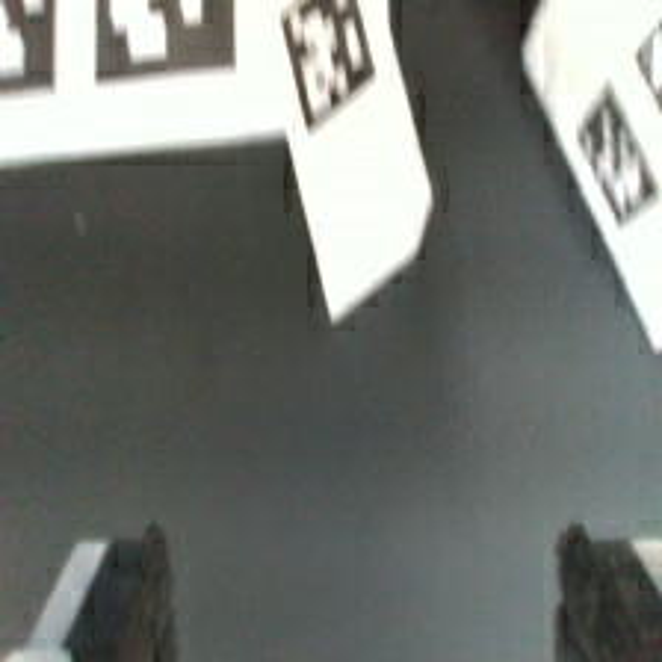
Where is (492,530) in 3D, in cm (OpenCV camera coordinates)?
(4.6, 3.4, 13.8)

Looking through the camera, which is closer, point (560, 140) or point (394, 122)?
point (394, 122)

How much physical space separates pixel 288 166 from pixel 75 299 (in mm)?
72

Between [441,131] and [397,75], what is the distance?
0.035 meters

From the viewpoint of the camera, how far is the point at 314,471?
142mm

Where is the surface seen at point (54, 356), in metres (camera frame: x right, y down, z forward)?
(-0.089, 0.005, 0.149)

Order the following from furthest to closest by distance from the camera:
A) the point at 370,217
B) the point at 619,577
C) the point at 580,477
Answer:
the point at 580,477 > the point at 370,217 > the point at 619,577

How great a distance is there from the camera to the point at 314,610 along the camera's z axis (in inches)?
5.44

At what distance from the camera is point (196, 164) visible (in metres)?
0.152

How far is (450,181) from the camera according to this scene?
0.147 m

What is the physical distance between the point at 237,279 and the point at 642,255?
4.70 inches

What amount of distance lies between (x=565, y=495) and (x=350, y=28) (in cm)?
9.7

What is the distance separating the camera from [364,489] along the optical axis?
0.462 feet

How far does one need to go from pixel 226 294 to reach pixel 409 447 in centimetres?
6.3

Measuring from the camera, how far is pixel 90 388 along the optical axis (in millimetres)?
147

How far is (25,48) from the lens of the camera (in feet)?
0.514

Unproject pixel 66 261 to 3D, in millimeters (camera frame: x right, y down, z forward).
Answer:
(-87, -12, 151)

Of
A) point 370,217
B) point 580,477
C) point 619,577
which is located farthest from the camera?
point 580,477

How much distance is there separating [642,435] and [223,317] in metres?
0.128

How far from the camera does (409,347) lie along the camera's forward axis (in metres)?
0.144

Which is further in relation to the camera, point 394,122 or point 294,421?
point 294,421

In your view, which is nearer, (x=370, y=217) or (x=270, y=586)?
(x=370, y=217)

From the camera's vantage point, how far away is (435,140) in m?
0.149
